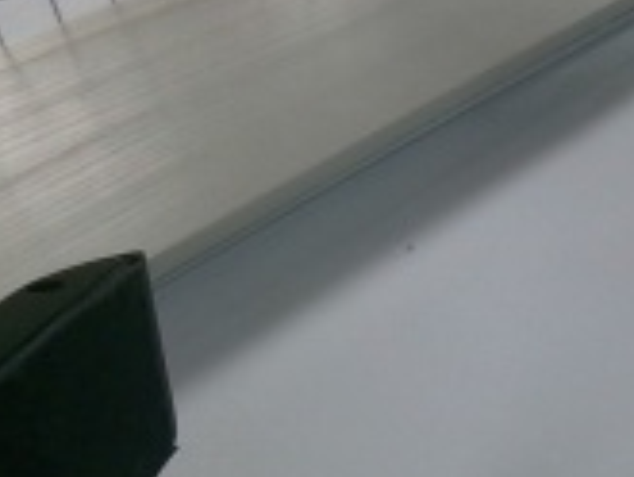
The distance between the camera and the point at column 105, row 186 comes out to 31.0cm.
Of the point at column 94, row 55 and the point at column 259, row 144, the one sitting further away is the point at column 94, row 55.
Going straight from the point at column 259, row 144 to the point at column 267, row 71 covers 4.7cm.
The point at column 267, row 71 appears at a camera distance of 35.2cm.
The distance of the point at column 390, row 109 from the point at column 94, row 55 is about 12.7cm.
The point at column 278, row 244 is at a depth of 30.0cm.
The camera is separated from the point at column 290, row 178 by 30.1cm.
